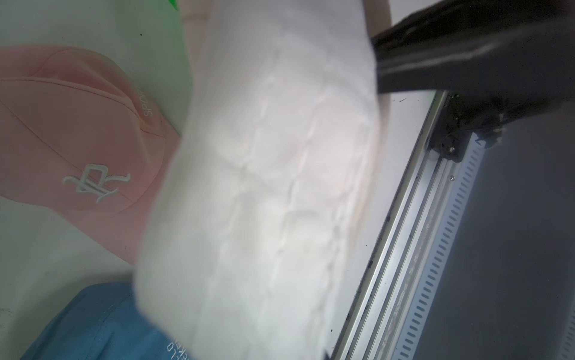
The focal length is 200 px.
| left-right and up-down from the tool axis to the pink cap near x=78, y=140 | 7.6 in left, then 1.3 in up. |
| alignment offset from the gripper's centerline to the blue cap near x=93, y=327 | 7.4 in left, then 4.9 in down. |
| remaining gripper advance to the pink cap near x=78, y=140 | 4.7 in. |
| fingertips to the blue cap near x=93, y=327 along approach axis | 2.0 in. |
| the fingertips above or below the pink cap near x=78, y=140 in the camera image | Below. |
